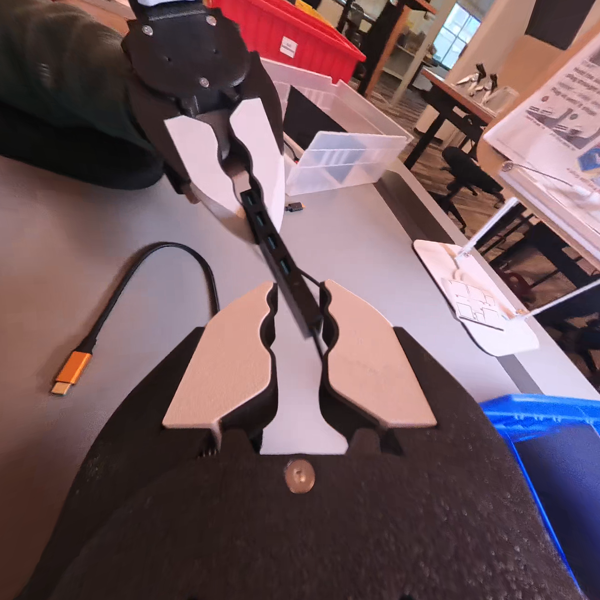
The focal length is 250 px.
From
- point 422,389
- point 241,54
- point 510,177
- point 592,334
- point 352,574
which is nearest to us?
point 352,574

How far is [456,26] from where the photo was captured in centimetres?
444.9

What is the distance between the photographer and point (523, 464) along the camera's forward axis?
0.844ft

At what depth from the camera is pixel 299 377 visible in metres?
0.227

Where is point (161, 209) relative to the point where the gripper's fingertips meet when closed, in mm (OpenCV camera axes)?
(-153, -92, 135)

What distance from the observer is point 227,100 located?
17.3 cm

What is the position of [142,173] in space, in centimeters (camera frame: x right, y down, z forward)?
(-17.5, -14.1, 27.9)

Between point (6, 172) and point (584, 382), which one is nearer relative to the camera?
point (6, 172)

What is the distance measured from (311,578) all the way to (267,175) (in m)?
0.187

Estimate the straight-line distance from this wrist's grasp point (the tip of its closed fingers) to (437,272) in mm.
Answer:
357

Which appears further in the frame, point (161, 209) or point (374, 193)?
point (374, 193)

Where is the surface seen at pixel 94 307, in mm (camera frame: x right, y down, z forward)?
(-161, 5, 197)

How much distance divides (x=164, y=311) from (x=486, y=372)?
0.383 meters

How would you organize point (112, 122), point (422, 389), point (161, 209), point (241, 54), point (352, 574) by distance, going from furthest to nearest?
1. point (161, 209)
2. point (112, 122)
3. point (241, 54)
4. point (422, 389)
5. point (352, 574)

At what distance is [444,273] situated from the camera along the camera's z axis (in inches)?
16.74

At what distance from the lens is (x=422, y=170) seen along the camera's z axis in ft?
11.068

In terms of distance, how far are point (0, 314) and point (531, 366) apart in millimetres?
588

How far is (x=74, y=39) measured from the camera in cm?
19.4

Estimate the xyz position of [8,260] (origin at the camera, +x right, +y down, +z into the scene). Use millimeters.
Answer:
(-223, -30, 193)

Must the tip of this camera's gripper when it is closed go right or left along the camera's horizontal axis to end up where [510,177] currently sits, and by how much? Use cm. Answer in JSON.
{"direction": "right", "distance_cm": 26.8}

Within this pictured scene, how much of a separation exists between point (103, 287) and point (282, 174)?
171mm

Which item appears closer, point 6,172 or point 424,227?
point 6,172

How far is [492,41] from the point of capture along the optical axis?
357.8 cm

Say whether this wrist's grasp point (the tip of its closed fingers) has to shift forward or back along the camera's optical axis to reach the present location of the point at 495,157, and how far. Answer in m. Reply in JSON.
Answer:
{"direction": "forward", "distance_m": 0.199}

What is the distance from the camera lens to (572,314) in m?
1.519

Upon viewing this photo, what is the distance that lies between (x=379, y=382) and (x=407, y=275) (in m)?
0.348

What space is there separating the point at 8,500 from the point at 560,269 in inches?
74.28
